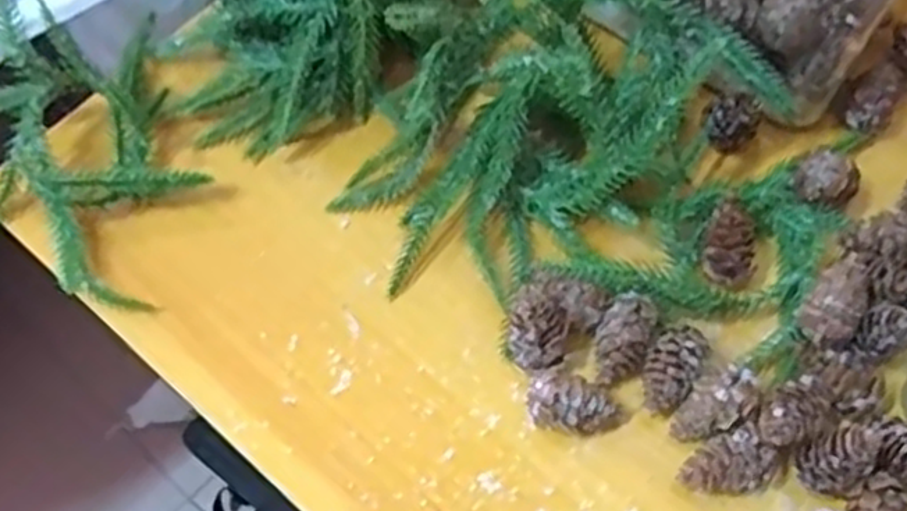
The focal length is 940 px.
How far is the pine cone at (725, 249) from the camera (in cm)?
38.1
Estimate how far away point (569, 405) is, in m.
0.354
